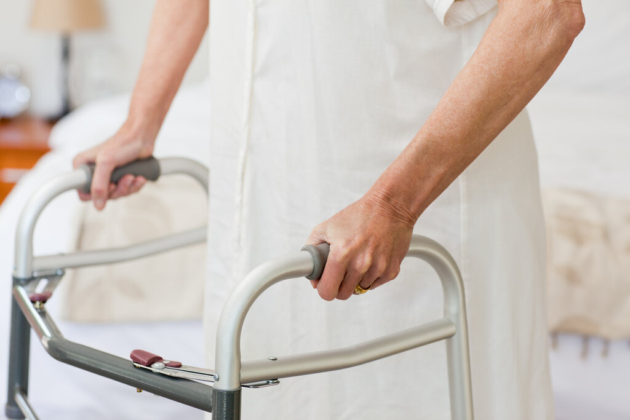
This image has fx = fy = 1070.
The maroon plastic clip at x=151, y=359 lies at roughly 1.4 m from the camera.
